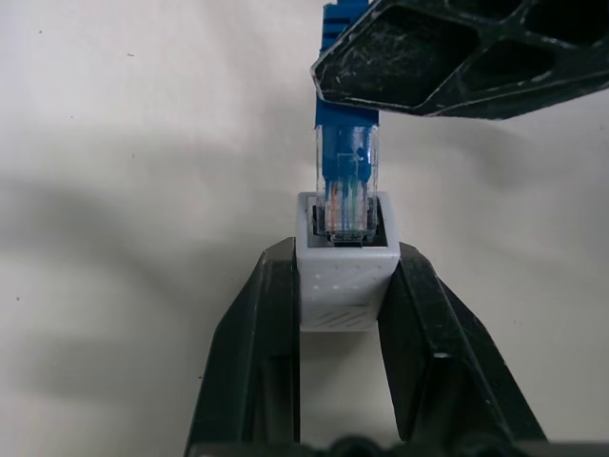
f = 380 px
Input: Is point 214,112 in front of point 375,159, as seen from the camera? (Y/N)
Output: N
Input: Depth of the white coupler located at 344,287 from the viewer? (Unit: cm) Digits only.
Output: 8.1
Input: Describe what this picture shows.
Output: Black gripper fingers hold a small white coupler above a pale surface, with a blue cable's clear plug at its opening and another black part at the top right.
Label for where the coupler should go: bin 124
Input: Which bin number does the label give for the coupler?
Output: Bin 124
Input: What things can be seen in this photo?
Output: Network cable plug, white coupler, black gripper parts, pale surface
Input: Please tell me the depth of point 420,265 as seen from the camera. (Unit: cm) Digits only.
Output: 7.9
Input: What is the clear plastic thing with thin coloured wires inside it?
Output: A network cable plug
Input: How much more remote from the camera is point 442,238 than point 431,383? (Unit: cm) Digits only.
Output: 4.7
